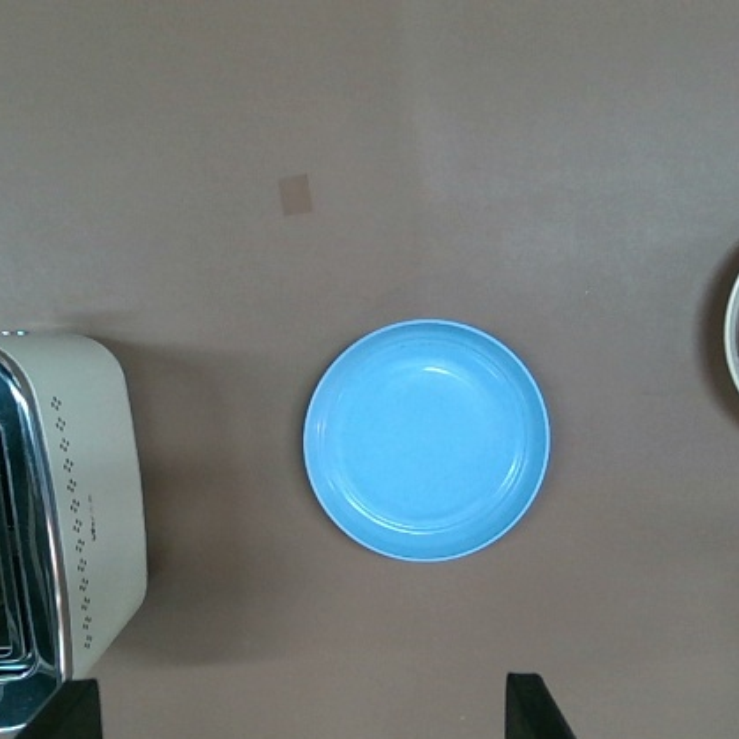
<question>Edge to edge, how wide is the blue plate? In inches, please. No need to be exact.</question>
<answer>8 inches</answer>
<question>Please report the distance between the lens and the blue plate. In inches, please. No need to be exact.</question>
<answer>22 inches</answer>
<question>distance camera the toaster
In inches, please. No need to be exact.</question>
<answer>16 inches</answer>
